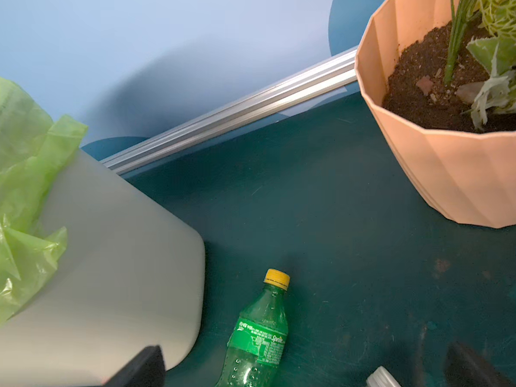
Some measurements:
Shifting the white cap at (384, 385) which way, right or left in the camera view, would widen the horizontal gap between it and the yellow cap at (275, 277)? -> Right.
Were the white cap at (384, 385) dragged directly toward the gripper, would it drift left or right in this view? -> Left.
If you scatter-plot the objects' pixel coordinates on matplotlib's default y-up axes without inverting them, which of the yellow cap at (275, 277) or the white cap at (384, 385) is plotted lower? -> The yellow cap.
